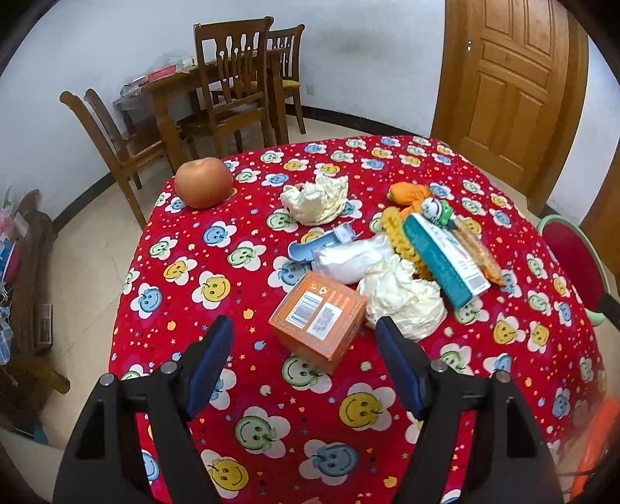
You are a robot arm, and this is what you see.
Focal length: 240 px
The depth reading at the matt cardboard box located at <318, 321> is 13 cm.
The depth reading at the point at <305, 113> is 198 cm.
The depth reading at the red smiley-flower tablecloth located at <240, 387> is 15 cm.
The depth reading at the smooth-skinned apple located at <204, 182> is 26 cm.
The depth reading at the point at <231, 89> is 89 cm.
